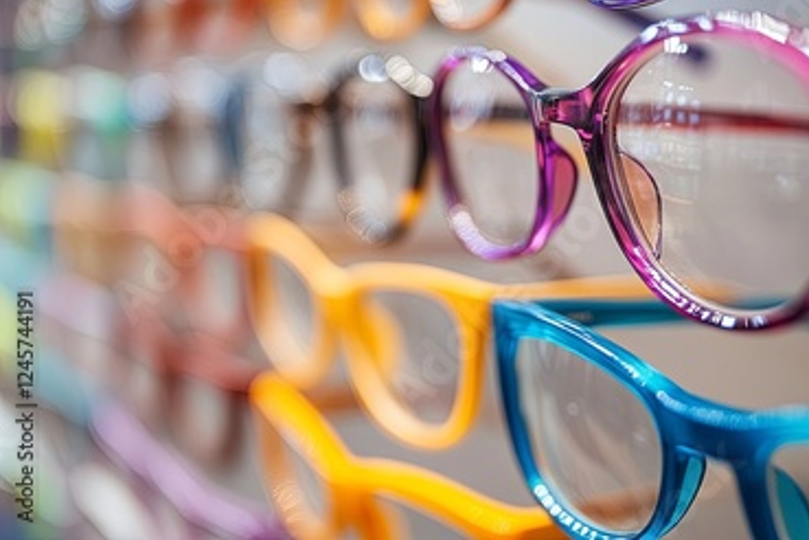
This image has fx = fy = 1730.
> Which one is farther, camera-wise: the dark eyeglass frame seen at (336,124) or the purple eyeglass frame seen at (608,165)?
The dark eyeglass frame.
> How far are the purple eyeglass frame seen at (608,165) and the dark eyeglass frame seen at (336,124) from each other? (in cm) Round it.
Approximately 16 cm.
